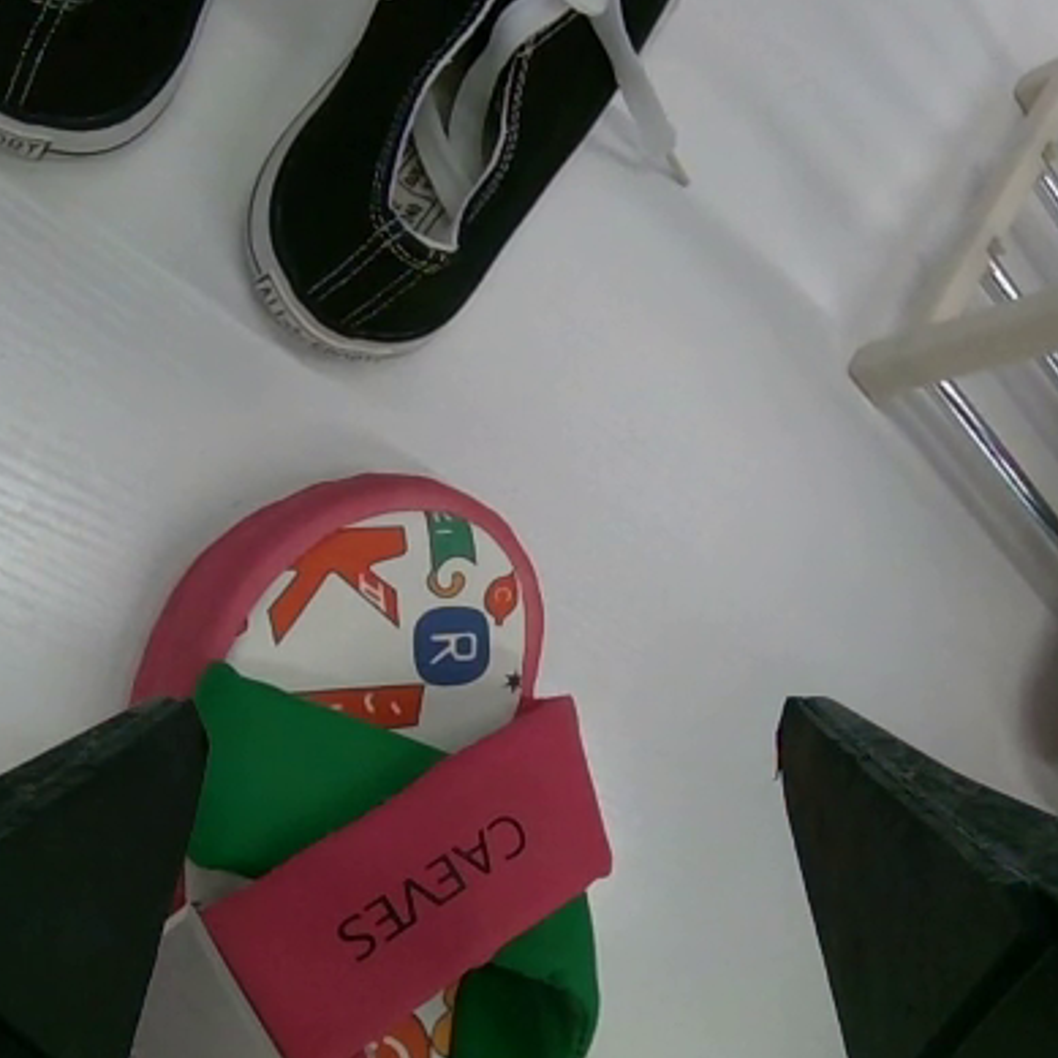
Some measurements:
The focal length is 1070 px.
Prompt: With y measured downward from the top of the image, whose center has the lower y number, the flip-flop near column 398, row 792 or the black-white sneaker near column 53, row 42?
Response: The black-white sneaker

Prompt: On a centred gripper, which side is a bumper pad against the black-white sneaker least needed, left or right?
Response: Right

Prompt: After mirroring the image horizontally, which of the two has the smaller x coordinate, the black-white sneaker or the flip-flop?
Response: The flip-flop

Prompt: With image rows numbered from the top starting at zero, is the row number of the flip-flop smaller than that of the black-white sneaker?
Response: No

